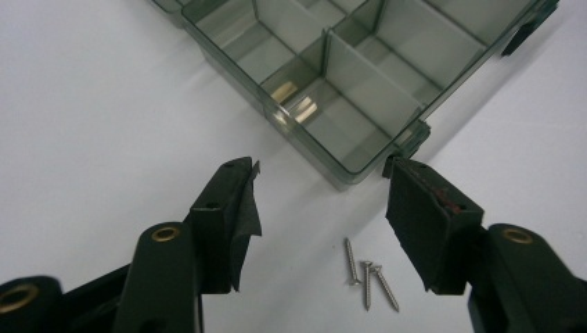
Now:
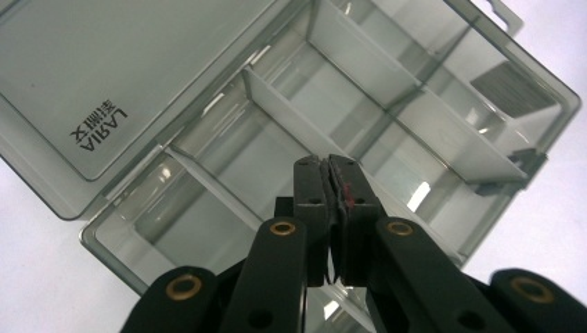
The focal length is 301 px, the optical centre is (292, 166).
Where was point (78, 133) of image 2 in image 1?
out of view
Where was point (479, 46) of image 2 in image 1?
out of view
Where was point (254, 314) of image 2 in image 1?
on the gripper
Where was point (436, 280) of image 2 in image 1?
on the gripper
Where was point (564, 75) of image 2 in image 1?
out of view
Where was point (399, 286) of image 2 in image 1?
on the gripper
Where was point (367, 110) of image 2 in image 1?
out of view
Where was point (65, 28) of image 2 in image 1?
out of view
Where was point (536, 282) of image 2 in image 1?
on the gripper
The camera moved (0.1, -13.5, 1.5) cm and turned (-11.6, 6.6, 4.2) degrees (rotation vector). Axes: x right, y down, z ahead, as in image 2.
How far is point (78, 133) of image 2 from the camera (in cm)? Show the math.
In image 1: out of view, so can't triangulate
Depth by eye ≈ 14.3 cm
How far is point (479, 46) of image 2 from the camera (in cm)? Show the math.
In image 1: out of view, so can't triangulate
Depth by eye ≈ 15.3 cm
